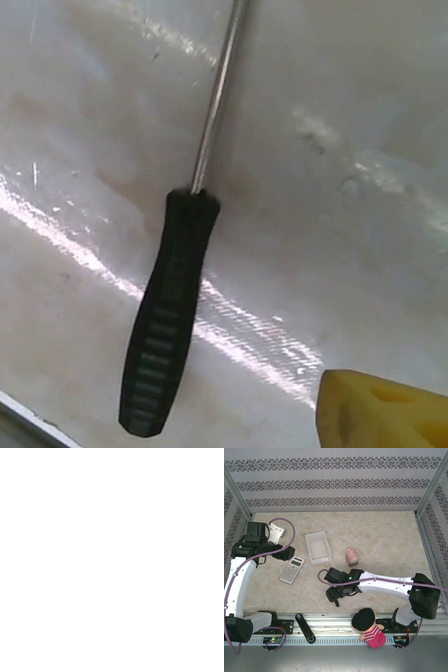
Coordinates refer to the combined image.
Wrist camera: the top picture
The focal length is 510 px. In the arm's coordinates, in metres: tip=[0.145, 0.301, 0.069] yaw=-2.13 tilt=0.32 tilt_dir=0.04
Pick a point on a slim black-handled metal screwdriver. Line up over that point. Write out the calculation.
Slim black-handled metal screwdriver: at (170, 306)
Going straight down, the gripper lands at: (190, 292)
Error right in the image ~ -0.006 m
Error up in the image ~ -0.005 m
Image right, in the arm's axes = (cos(yaw), sin(yaw)) = (cos(-2.13), sin(-2.13)) = (-0.531, -0.848)
Image up, in the arm's axes = (-sin(yaw), cos(yaw)) = (0.848, -0.531)
Move = error right * image right + error up * image up = -0.006 * (-0.531, -0.848) + (-0.005) * (0.848, -0.531) = (-0.001, 0.008) m
Target = tip + move = (0.145, 0.301) + (-0.001, 0.008) = (0.144, 0.309) m
Length of the move = sqrt((-0.001)**2 + 0.008**2) = 0.008 m
Already lined up (within 0.02 m)? 0.008 < 0.02, so yes
